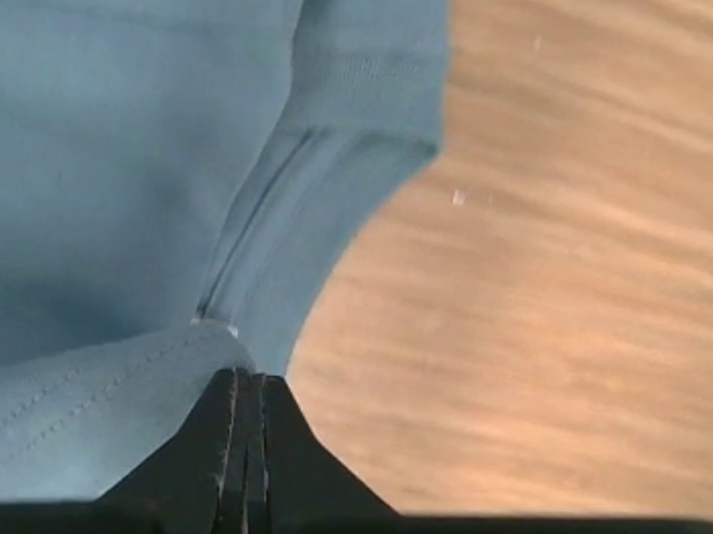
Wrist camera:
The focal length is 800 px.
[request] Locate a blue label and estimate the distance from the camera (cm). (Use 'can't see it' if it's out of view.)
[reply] can't see it
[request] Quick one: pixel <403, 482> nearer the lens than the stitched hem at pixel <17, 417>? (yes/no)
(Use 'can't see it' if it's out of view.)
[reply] No
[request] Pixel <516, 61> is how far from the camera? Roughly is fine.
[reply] Roughly 23cm from the viewpoint.
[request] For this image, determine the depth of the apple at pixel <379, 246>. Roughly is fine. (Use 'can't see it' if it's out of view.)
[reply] can't see it
